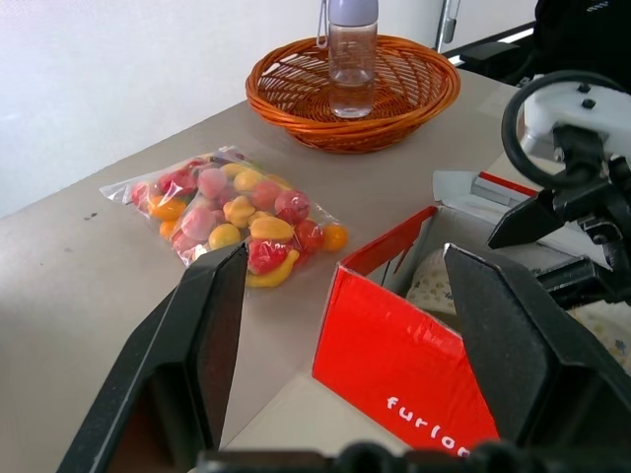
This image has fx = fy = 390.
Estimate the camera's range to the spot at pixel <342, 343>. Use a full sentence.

From where the picture was taken, the spot at pixel <342, 343> is about 227 millimeters away.

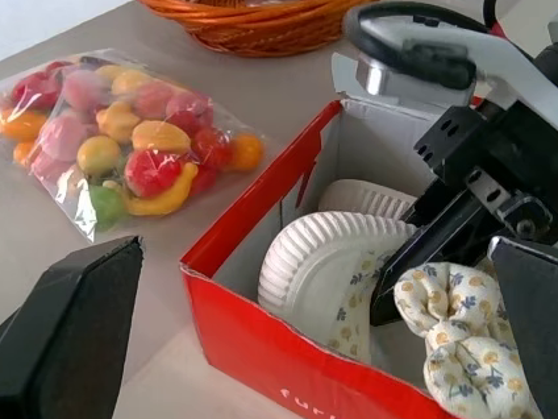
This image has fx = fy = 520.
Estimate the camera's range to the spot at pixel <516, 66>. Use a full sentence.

From where the picture was taken, the spot at pixel <516, 66> is about 175 millimeters away.

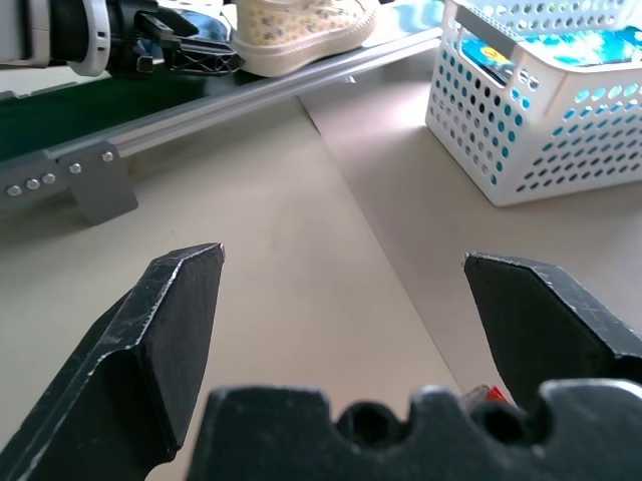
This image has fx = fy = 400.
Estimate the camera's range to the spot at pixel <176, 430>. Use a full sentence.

From where the picture was taken, the spot at pixel <176, 430> is about 66 millimeters away.

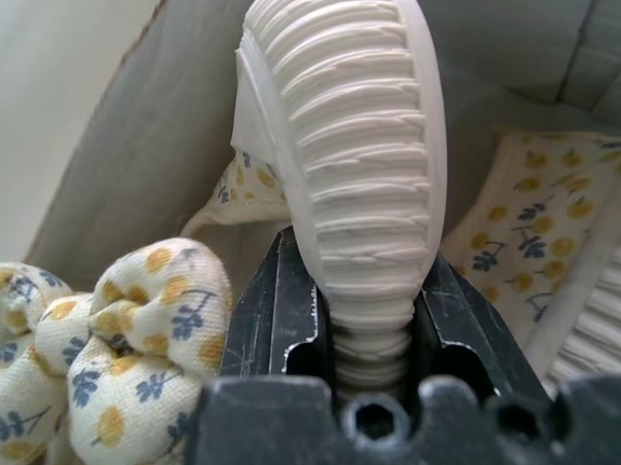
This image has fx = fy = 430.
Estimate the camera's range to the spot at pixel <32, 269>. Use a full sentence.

From where the picture was taken, the spot at pixel <32, 269> is about 120 millimeters away.

